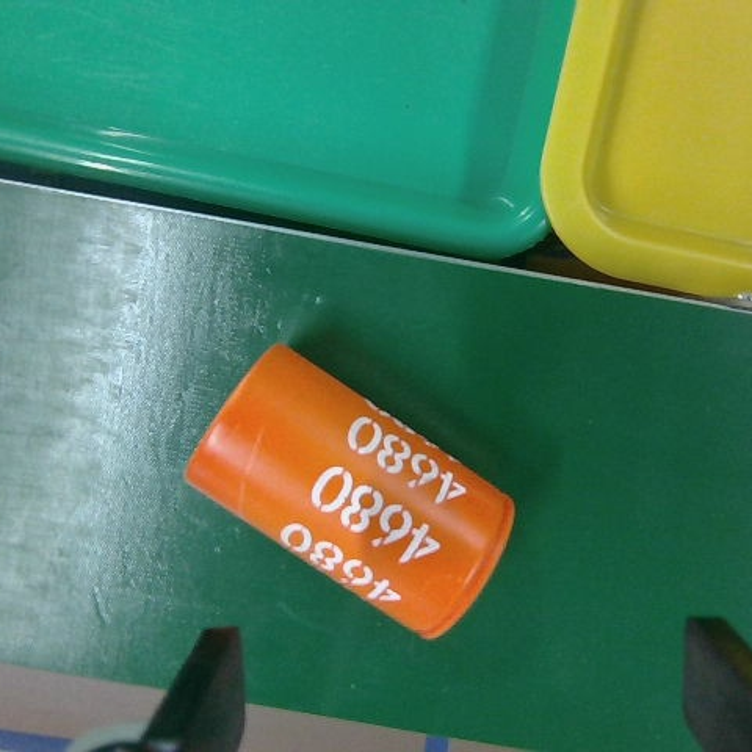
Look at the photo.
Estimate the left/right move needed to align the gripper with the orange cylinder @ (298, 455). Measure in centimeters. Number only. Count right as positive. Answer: -4
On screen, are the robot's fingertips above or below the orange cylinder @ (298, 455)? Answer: below
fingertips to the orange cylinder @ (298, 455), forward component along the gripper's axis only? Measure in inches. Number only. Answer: 1
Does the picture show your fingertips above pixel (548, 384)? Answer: no
